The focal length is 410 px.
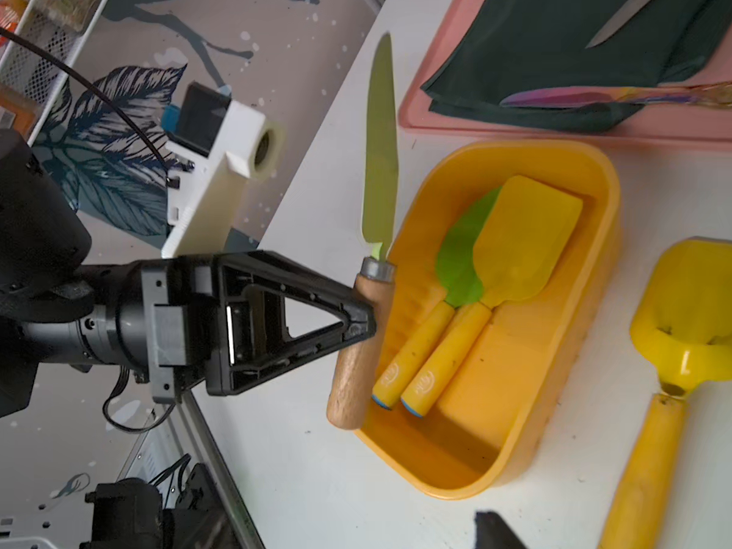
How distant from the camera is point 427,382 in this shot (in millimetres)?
339

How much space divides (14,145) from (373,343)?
17.9 cm

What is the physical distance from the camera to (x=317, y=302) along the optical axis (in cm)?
20.0

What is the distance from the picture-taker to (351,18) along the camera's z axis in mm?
738

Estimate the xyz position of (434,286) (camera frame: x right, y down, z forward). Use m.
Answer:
(0.064, 0.012, 0.393)

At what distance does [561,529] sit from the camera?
264 mm

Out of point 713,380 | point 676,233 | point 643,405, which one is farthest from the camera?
point 676,233

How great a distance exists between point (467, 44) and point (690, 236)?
0.32 m

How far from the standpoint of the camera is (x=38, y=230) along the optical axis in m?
0.18

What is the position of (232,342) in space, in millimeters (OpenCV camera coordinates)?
(-64, 30, 192)

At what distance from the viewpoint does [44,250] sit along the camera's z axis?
7.03 inches

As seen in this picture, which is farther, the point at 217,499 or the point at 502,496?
the point at 217,499

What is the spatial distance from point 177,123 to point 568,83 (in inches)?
13.46

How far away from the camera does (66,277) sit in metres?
0.19

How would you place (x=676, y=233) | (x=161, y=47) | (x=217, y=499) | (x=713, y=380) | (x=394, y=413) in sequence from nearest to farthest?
1. (x=713, y=380)
2. (x=676, y=233)
3. (x=394, y=413)
4. (x=217, y=499)
5. (x=161, y=47)

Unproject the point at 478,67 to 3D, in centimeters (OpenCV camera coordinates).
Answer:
(12.1, -20.8, 46.6)

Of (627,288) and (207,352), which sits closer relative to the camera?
(207,352)

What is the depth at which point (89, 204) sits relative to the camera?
1.877ft

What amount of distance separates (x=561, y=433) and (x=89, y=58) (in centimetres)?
66.3

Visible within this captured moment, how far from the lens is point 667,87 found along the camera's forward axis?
12.95 inches

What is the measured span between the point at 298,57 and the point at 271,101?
82mm

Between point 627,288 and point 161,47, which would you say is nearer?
point 627,288

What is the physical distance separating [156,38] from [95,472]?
0.66 m
